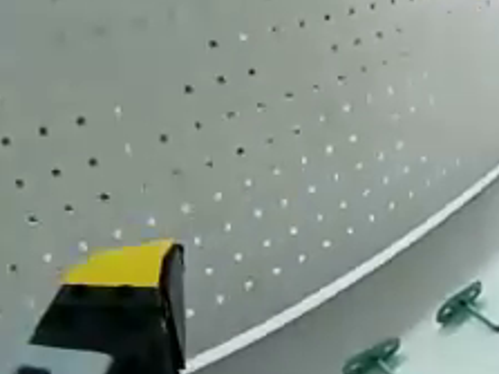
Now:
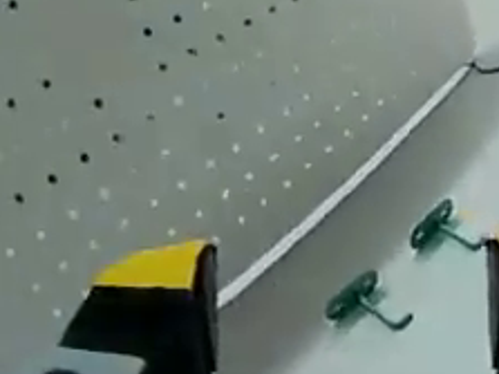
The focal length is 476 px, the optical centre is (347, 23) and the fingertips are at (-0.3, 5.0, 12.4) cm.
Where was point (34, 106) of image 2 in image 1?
[100, 128]
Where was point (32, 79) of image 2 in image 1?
[102, 104]
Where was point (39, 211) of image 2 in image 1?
[83, 225]
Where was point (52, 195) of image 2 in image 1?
[100, 213]
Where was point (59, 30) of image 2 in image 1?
[134, 64]
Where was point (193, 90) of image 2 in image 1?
[254, 141]
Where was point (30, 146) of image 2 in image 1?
[88, 164]
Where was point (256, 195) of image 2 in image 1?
[295, 251]
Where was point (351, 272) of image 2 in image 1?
[373, 337]
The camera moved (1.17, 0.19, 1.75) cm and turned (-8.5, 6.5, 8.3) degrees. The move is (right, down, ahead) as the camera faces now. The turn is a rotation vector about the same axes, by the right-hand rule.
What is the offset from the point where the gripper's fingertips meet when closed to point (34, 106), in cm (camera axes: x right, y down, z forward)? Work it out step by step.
Match in image 1: (100, 128)
Lens distortion: too large to triangulate
Depth: about 23.2 cm
Right of the camera: about -18.4 cm
Down from the camera: about 4.8 cm
From the fingertips = (right, down, depth) - fingertips = (-18.4, 4.8, 23.2) - (-0.3, 5.0, 12.4) = (-18.1, -0.2, 10.8) cm
Between the fingers? no
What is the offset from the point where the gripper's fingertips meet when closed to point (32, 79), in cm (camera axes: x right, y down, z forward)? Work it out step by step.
Match in image 1: (102, 104)
Lens distortion: too large to triangulate
Depth: about 23.3 cm
Right of the camera: about -18.5 cm
Down from the camera: about 3.3 cm
From the fingertips = (right, down, depth) - fingertips = (-18.5, 3.3, 23.3) - (-0.3, 5.0, 12.4) = (-18.2, -1.7, 10.9) cm
Between the fingers? no
